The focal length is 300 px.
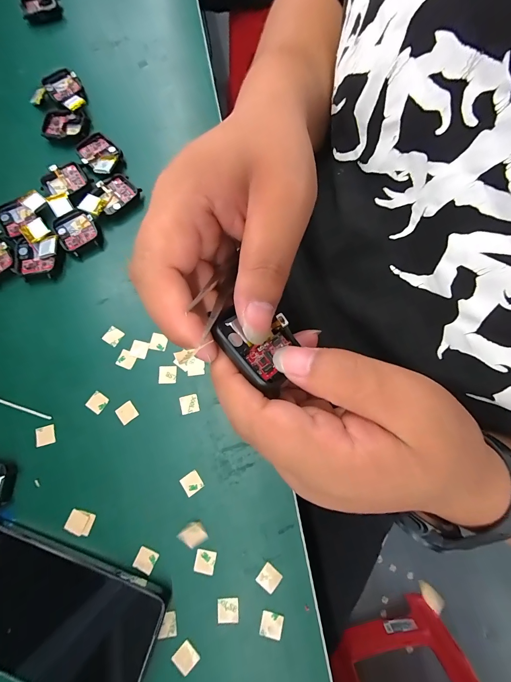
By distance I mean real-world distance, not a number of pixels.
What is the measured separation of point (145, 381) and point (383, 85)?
26.5 cm

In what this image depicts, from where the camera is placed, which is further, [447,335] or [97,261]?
[97,261]

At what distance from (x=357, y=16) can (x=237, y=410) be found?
236mm

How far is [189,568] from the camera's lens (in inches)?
8.92

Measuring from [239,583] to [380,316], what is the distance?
0.225 m

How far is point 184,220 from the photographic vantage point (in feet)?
0.388

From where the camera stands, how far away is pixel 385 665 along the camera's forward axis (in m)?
0.871

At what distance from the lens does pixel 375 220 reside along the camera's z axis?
0.209m

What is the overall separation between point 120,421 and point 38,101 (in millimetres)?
375

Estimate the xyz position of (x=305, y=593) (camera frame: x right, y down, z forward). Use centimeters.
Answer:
(3.8, 19.0, 22.3)

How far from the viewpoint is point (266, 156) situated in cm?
13.0

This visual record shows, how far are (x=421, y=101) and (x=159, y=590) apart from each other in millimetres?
347

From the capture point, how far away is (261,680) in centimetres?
20.6

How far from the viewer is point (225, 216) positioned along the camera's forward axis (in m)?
0.132

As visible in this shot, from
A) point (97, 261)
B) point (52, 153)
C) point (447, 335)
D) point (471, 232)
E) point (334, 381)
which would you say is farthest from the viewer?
point (52, 153)

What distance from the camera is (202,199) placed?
0.401ft

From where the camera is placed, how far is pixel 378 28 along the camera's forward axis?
0.527 feet

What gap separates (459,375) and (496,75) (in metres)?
0.149

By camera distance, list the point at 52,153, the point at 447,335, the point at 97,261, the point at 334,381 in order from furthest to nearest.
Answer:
the point at 52,153
the point at 97,261
the point at 447,335
the point at 334,381

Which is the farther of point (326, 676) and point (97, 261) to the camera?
point (97, 261)

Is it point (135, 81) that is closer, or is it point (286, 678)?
point (286, 678)

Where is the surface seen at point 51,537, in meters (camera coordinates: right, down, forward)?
(-0.159, 0.153, 0.231)

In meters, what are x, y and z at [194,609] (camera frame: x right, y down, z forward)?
(-0.045, 0.199, 0.220)
